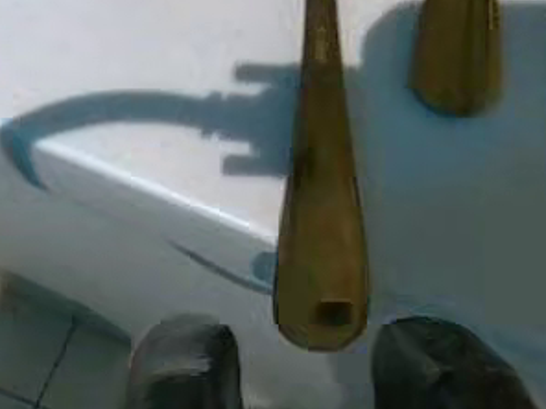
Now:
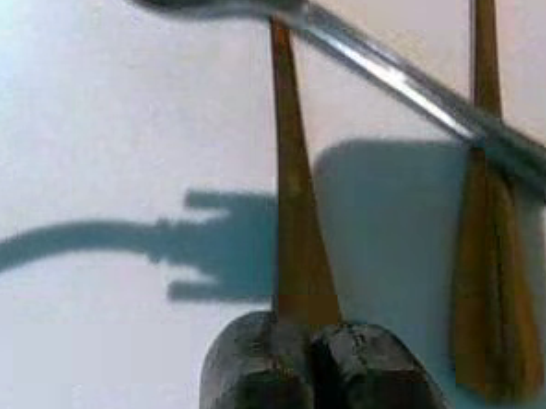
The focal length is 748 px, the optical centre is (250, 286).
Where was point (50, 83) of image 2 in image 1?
out of view
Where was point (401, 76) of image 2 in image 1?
out of view
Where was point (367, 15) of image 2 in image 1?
out of view
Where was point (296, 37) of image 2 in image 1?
out of view
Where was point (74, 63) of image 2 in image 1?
out of view
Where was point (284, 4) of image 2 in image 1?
out of view
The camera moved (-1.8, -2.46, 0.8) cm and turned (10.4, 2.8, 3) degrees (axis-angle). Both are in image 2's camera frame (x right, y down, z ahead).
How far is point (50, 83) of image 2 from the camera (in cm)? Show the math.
Same point in image 1: out of view, so can't triangulate
Depth ≈ 15.9 cm
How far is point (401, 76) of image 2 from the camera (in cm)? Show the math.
Same point in image 1: out of view, so can't triangulate
Depth ≈ 16.4 cm
